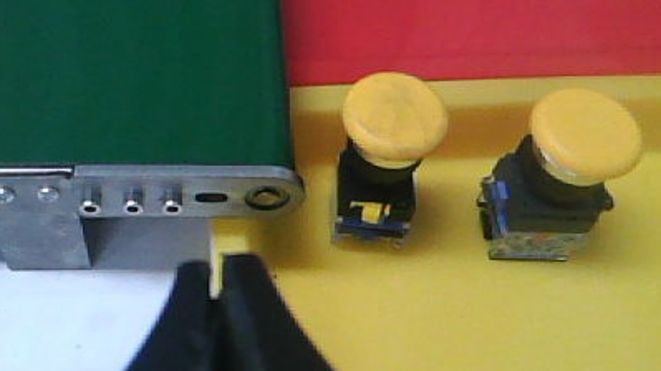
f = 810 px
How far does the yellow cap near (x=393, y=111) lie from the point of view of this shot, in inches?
I'd estimate 11.3 inches.
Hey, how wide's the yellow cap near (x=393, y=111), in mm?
Roughly 36 millimeters.
